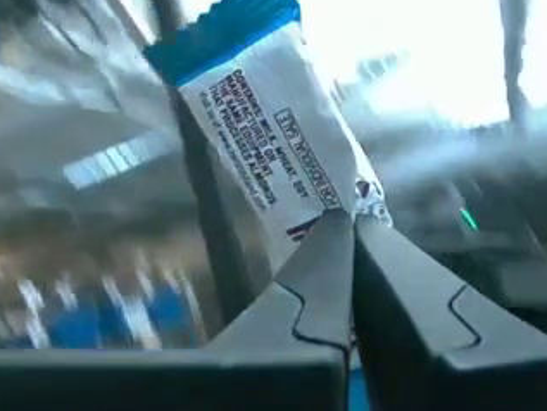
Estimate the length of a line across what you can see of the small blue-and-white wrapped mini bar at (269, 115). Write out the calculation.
Physical size ≈ 2.5 cm
Opposite edges: (211, 144), (324, 90)
Size in pixels = √((324 − 211)² + (144 − 90)²) = 125 px
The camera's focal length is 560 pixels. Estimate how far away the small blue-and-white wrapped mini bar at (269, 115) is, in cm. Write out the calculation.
Distance from the camera = focal length × physical size ÷ size in pixels = 560 × 2.5 ÷ 125 = 11.2 cm
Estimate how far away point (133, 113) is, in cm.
405.1
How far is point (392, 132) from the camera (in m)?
5.01
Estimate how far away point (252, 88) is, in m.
0.11
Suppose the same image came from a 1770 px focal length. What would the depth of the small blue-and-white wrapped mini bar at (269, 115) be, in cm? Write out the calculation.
Distance from the camera = focal length × physical size ÷ size in pixels = 1770 × 2.5 ÷ 125 = 35.4 cm
